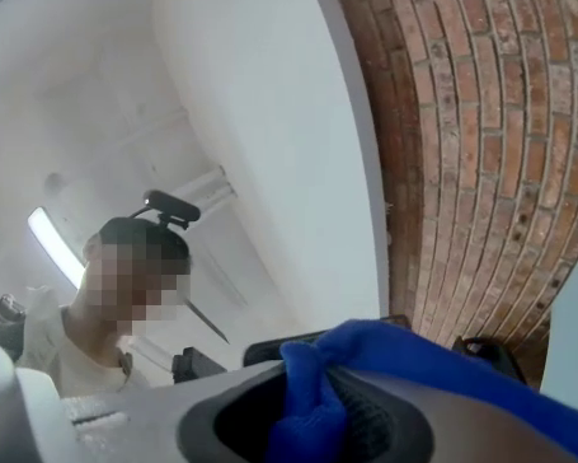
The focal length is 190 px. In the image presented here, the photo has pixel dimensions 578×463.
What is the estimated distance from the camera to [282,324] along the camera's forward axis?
274.9 centimetres

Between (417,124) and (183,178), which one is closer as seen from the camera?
(417,124)

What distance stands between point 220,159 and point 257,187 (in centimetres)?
54.1

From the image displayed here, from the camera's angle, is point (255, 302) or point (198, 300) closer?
point (198, 300)

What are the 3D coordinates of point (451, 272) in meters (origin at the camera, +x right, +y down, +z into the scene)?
(0.645, 0.141, 0.598)

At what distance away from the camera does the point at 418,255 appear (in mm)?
708

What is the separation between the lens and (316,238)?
1040 millimetres

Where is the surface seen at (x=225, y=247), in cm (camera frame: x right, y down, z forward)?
(-69.9, 16.3, 208.7)

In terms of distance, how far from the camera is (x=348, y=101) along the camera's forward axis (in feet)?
1.636

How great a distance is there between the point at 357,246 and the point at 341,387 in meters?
0.778

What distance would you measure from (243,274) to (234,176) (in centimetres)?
119.7

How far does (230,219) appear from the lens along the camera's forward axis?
2.059 m

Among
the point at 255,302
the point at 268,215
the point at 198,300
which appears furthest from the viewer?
the point at 255,302

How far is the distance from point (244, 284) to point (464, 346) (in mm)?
2198

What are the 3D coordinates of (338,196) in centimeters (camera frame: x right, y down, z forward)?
(19.1, -14.0, 74.3)

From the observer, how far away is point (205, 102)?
1193 millimetres

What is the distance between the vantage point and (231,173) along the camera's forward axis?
153.9cm

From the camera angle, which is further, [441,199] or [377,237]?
[377,237]

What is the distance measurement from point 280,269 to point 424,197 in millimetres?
1539

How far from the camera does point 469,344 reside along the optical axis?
1.782 feet

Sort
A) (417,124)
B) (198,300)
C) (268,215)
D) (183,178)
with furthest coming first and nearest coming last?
(198,300)
(183,178)
(268,215)
(417,124)

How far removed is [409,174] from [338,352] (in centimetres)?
69.0

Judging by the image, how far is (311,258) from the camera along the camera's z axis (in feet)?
4.032
